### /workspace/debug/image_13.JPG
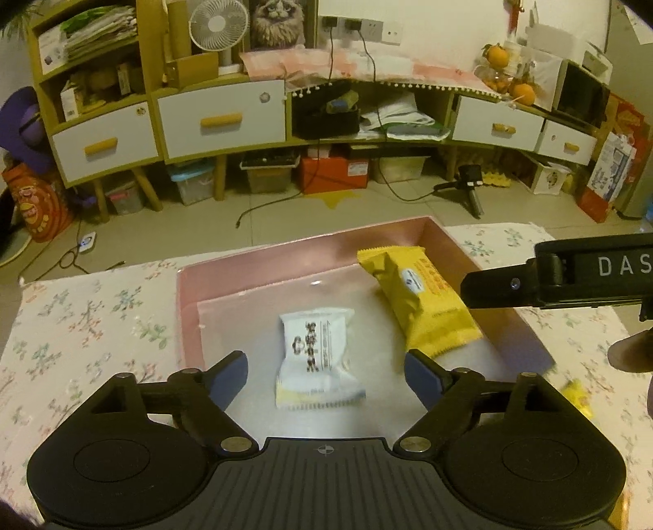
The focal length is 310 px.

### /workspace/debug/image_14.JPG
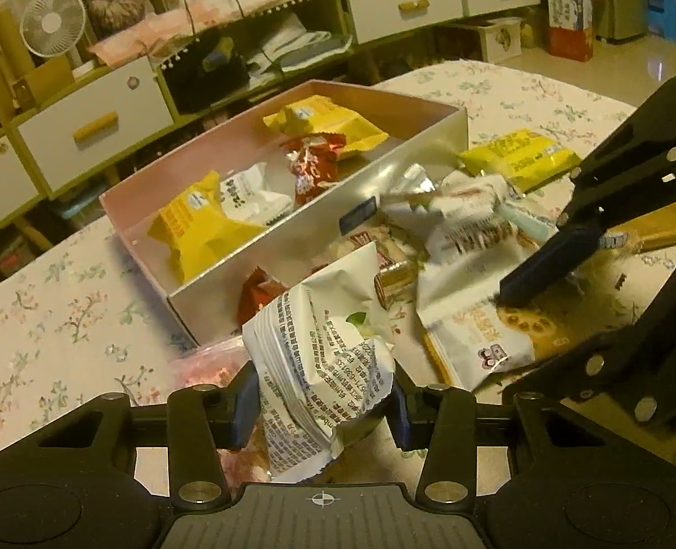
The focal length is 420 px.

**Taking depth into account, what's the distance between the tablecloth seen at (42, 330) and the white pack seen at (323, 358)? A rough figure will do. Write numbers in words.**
twenty-nine centimetres

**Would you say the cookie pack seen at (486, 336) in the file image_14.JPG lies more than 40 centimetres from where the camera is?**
nope

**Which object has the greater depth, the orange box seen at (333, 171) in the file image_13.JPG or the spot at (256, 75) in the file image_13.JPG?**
the orange box seen at (333, 171) in the file image_13.JPG

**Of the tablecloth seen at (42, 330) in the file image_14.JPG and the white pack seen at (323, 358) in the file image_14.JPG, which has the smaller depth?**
the white pack

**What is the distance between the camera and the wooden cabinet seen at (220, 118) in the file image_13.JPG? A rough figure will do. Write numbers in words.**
seventy-seven centimetres

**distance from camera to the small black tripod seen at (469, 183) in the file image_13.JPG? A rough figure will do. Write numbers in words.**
ninety-five centimetres

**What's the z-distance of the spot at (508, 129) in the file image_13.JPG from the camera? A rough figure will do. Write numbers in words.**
ninety-four centimetres

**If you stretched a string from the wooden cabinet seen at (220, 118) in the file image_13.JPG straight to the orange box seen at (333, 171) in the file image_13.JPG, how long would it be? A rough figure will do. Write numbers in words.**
forty-one centimetres

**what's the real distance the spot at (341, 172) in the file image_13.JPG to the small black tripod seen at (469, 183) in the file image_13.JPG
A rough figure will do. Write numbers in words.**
forty-four centimetres

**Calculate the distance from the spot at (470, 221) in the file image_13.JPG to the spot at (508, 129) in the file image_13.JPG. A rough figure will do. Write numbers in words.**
forty-two centimetres

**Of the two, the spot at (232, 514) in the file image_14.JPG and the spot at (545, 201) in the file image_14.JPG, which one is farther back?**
the spot at (545, 201) in the file image_14.JPG

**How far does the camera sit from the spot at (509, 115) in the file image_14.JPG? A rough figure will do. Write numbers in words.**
thirty-eight centimetres

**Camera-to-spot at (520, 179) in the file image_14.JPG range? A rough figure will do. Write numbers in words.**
twenty-seven centimetres

